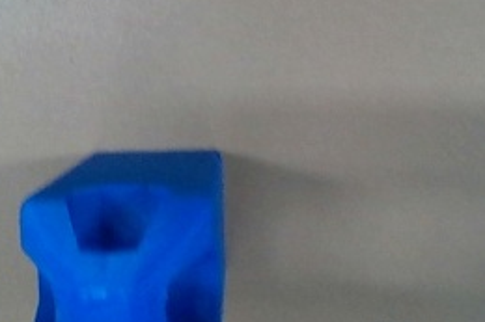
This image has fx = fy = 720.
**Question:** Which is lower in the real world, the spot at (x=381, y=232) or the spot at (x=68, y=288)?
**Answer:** The spot at (x=381, y=232)

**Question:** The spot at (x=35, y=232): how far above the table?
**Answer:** 0.079 m

